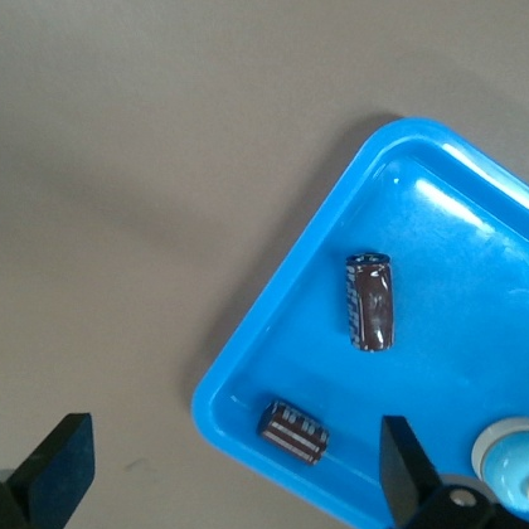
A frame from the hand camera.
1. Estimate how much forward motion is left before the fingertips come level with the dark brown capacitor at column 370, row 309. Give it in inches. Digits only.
6.1
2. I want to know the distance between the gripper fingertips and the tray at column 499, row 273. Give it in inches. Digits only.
9.8
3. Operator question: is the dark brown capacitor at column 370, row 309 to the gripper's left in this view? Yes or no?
no
